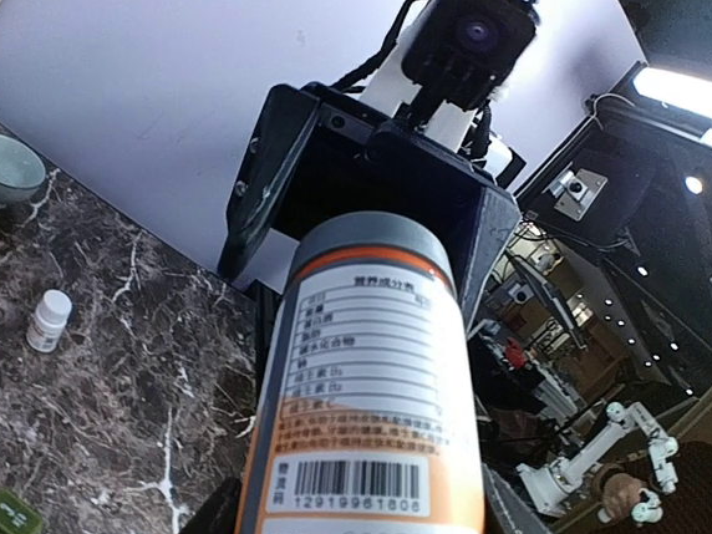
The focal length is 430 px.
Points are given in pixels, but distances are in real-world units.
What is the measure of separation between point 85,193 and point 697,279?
5.340m

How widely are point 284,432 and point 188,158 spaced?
678mm

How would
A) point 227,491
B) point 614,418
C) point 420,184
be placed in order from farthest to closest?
point 614,418, point 420,184, point 227,491

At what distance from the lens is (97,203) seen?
57.2 centimetres

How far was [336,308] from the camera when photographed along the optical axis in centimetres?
9.3

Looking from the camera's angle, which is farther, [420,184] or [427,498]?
[420,184]

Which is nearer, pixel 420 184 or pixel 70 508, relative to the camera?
pixel 420 184

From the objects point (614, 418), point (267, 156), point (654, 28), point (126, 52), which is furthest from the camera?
point (654, 28)

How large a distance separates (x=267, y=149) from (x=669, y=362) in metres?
5.604

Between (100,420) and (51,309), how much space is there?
112 mm

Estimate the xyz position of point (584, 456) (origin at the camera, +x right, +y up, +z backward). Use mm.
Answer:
(580, -477, -905)

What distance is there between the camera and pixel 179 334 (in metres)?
0.520

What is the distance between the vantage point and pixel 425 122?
23.5 cm

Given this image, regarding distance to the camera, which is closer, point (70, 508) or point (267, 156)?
point (267, 156)

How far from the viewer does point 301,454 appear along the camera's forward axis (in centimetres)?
6.9

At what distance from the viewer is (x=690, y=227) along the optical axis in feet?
11.490

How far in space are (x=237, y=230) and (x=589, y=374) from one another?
5.649 metres

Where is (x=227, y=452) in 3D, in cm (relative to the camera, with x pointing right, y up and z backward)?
(-14.1, -20.4, -42.6)

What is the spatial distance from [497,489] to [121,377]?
0.422 m

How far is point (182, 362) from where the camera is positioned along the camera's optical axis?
1.583ft

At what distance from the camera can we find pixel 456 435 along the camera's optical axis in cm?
7.7

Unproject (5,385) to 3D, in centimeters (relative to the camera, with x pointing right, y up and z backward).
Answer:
(-30.2, -10.1, -27.2)

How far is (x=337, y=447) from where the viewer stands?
69mm
